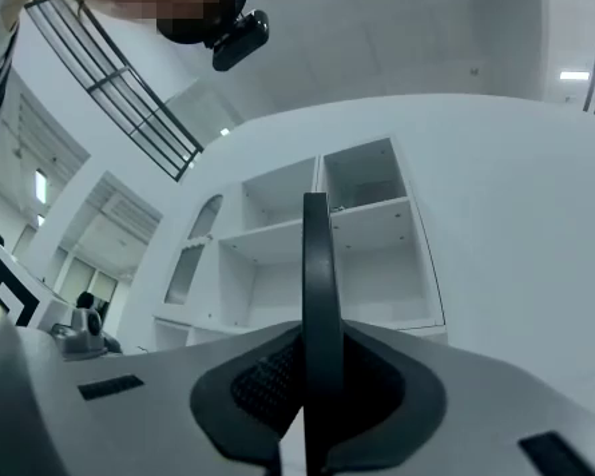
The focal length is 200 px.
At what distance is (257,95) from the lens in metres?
3.275

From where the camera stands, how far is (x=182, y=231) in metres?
1.619

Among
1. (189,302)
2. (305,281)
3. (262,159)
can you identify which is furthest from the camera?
(262,159)

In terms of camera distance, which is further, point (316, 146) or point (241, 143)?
point (241, 143)

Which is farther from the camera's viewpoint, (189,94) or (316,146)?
(189,94)

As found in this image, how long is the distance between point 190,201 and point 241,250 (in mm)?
1427

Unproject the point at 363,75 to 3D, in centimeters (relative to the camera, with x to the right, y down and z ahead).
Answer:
(103.3, -271.5, 264.3)

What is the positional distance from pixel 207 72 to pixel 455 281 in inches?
176.84

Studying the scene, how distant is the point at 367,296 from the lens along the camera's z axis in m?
0.633

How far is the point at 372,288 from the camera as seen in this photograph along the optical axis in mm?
635

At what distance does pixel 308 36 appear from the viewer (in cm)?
229.8

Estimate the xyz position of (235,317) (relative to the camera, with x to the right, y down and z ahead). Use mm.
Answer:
(-247, 316, 779)

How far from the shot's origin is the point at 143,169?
2076 millimetres

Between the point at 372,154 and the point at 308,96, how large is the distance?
3.365 metres

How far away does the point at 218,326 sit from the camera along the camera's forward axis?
58.4 centimetres

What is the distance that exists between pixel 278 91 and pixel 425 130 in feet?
10.761

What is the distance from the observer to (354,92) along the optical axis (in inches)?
115.53

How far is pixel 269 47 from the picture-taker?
2.520 m

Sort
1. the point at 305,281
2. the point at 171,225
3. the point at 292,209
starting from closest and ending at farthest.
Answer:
1. the point at 305,281
2. the point at 292,209
3. the point at 171,225

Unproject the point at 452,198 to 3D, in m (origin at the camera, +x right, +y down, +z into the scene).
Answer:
(0.598, -0.146, 0.638)

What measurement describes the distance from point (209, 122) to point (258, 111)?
1.051m

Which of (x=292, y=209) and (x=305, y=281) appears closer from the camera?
(x=305, y=281)

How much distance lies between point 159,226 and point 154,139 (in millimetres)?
1485
